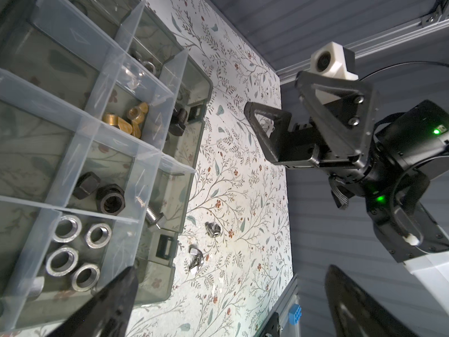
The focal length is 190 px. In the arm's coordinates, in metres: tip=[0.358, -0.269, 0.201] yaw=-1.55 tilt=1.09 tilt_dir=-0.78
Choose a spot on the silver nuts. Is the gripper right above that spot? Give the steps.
Silver nuts: pixel (62, 259)
Where the gripper would land: (91, 243)
Offset right in the image ≈ -0.018 m
Offset up in the image ≈ -0.012 m
Image right, in the arm's axes = (cos(yaw), sin(yaw)) = (cos(-1.55), sin(-1.55)) = (0.021, -1.000)
Image up, in the arm's axes = (-sin(yaw), cos(yaw)) = (1.000, 0.021)
Move = offset right × image right + offset up × image up = -0.018 × (0.021, -1.000) + (-0.012) × (1.000, 0.021) = (-0.012, 0.018) m
Goal = tip + move = (0.358, -0.269) + (-0.012, 0.018) = (0.346, -0.251) m
Distance to move = √((-0.012)² + 0.018²) = 0.022 m
Lined up (within 0.02 m)? 0.022 ≥ 0.02, so no
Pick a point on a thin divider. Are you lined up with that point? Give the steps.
Thin divider: pixel (48, 102)
Where the gripper would land: (91, 243)
Offset right in the image ≈ -0.054 m
Offset up in the image ≈ 0.108 m
Image right, in the arm's axes = (cos(yaw), sin(yaw)) = (cos(-1.55), sin(-1.55)) = (0.021, -1.000)
Image up, in the arm's axes = (-sin(yaw), cos(yaw)) = (1.000, 0.021)
Move = offset right × image right + offset up × image up = -0.054 × (0.021, -1.000) + 0.108 × (1.000, 0.021) = (0.107, 0.056) m
Goal = tip + move = (0.358, -0.269) + (0.107, 0.056) = (0.465, -0.213) m
Distance to move = √(0.107² + 0.056²) = 0.121 m
Lined up (within 0.02 m)? 0.121 ≥ 0.02, so no
